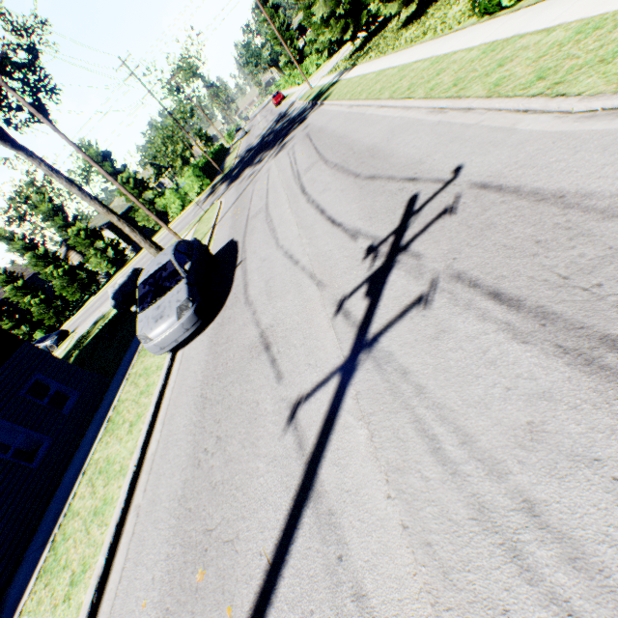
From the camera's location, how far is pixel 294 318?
18.0ft

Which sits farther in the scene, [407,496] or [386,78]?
[386,78]

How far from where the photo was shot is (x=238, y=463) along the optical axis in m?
4.06

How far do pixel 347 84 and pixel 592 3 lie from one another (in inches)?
576

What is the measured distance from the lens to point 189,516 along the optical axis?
13.2ft

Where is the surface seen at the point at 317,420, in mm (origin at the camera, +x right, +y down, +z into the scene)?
(98, 1327, 3676)

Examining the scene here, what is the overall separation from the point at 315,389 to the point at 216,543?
202 centimetres

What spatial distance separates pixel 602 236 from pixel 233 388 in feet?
16.9

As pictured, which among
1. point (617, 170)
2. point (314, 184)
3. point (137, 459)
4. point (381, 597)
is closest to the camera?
point (381, 597)

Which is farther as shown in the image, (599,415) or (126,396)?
(126,396)

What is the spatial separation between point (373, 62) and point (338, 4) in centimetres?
989

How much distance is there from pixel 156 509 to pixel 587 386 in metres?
5.41

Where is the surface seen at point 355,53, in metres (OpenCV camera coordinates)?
(3.97, -21.63, 26.17)

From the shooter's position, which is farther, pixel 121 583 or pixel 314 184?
pixel 314 184

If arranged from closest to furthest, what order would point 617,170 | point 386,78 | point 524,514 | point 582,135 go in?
point 524,514 < point 617,170 < point 582,135 < point 386,78

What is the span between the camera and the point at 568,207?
333 cm

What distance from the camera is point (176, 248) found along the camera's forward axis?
9289 millimetres

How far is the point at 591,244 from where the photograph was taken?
9.55ft

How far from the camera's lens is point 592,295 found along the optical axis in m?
2.62

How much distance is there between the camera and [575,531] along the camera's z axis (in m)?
1.86

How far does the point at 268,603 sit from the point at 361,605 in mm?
942

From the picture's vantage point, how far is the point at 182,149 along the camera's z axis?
57969mm

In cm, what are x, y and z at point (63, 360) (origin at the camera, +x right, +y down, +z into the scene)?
(-987, 207, 1241)
